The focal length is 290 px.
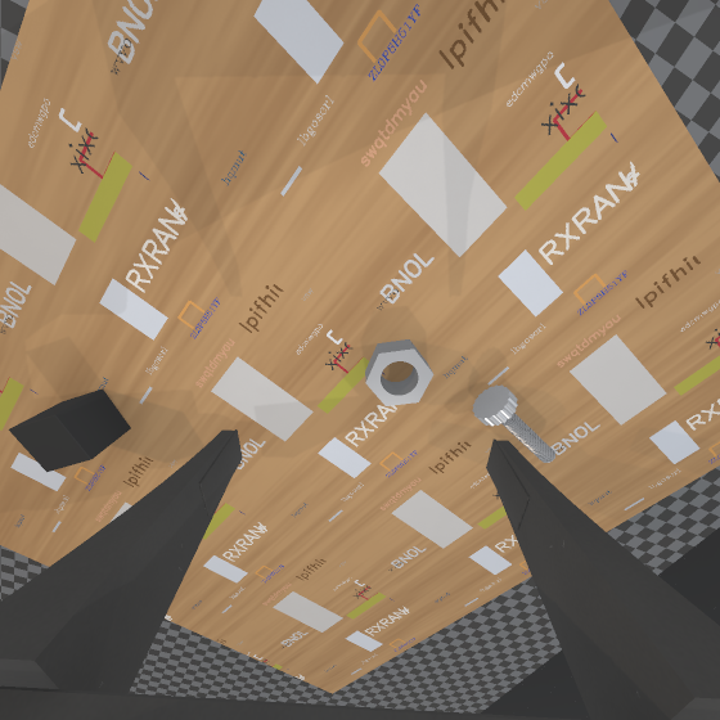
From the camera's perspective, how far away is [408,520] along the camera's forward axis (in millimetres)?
219

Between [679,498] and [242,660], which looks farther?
[242,660]

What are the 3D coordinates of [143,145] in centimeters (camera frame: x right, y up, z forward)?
(-10.0, 9.9, 13.4)

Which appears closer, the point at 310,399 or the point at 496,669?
the point at 310,399

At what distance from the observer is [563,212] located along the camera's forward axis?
14.2 centimetres

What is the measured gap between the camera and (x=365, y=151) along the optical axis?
13.4 cm

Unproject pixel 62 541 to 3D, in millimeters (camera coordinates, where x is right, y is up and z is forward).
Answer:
(-237, -145, 231)

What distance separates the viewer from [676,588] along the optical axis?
1.414 metres

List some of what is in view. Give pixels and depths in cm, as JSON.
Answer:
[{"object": "nut", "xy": [404, 387], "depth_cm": 16.8}, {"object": "block", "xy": [72, 431], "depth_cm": 15.8}, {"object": "bolt", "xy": [502, 408], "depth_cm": 15.7}]

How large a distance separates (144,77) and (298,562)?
31.1cm

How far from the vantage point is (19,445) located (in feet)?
0.647

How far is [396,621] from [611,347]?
0.288 m

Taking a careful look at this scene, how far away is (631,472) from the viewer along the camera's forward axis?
200 millimetres

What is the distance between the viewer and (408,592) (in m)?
0.250

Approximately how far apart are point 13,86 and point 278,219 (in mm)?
122

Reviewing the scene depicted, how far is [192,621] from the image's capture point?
269 millimetres

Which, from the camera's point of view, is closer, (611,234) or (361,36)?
(361,36)

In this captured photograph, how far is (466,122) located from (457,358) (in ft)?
0.370
